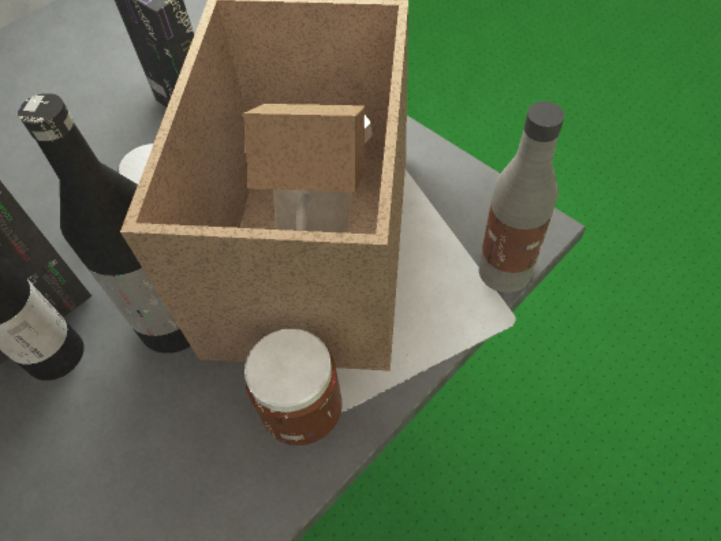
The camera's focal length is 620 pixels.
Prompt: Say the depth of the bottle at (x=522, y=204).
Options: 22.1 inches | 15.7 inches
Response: 22.1 inches

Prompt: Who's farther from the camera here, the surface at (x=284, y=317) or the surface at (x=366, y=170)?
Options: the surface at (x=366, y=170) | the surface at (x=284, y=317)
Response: the surface at (x=366, y=170)

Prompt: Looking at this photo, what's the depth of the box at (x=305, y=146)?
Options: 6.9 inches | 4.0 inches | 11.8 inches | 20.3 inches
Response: 20.3 inches

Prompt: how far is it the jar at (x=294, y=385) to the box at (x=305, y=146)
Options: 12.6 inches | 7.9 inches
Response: 7.9 inches

